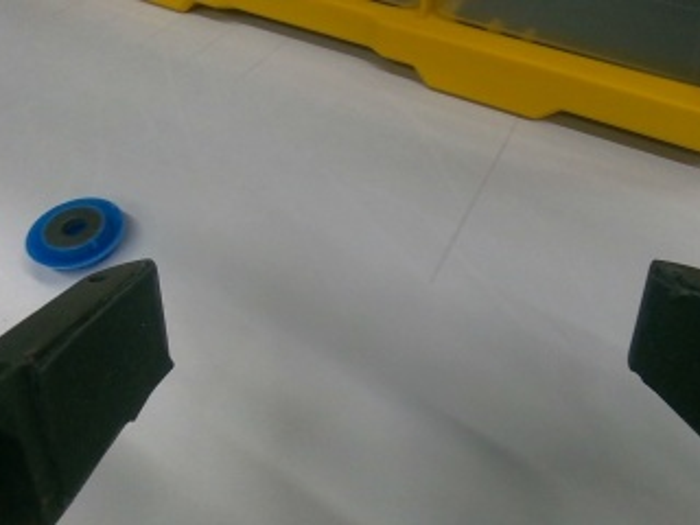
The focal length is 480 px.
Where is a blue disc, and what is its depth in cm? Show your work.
Position in the image: (77, 232)
Opposite edges: (29, 232), (123, 232)
Span in pixels = 123 - 29 = 94 px
Physical span ≈ 2.9 cm
Depth = focal length · physical span / span in pixels = 480 · 2.9 / 94 = 14.8 cm
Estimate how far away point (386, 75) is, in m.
0.22
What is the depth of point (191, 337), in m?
0.14
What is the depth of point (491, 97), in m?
0.20
